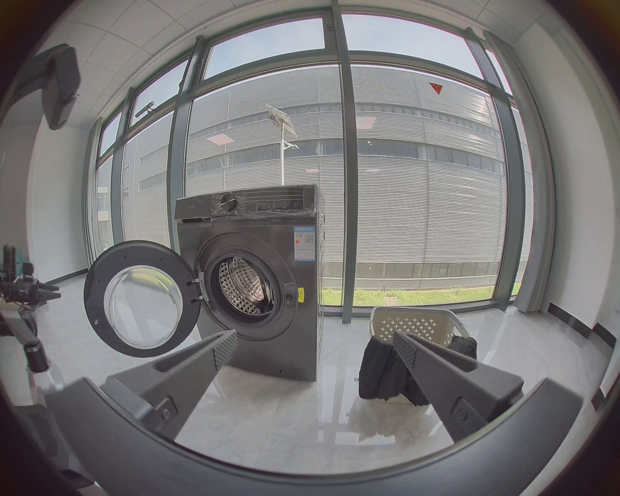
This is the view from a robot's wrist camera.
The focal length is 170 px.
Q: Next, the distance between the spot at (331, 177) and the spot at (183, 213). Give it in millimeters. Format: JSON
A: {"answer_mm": 894}
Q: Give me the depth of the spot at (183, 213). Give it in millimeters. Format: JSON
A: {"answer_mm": 554}
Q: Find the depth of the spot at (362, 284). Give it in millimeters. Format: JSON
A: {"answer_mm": 1207}
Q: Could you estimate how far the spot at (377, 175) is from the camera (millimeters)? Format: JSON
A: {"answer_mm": 1033}
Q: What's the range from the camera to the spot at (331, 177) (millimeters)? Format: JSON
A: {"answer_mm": 1078}
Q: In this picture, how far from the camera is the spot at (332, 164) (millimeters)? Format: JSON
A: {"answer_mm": 1062}
